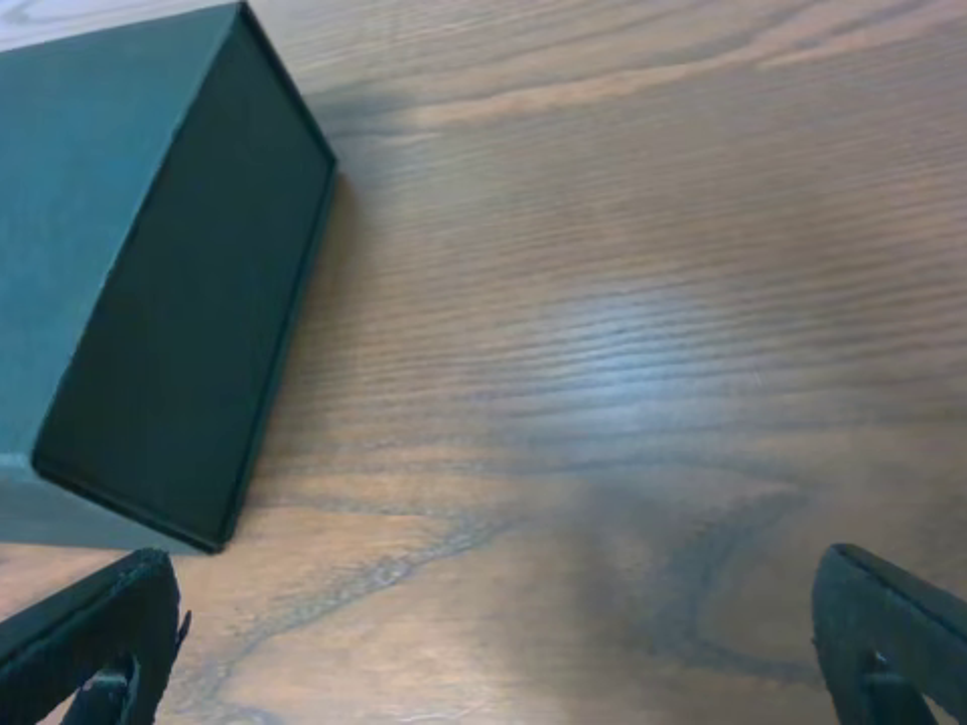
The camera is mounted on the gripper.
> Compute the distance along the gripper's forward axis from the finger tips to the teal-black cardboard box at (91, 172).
135 mm.
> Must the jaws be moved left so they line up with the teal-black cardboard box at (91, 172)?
Yes.
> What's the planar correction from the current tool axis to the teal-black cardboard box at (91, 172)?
Left 124 mm and up 40 mm.
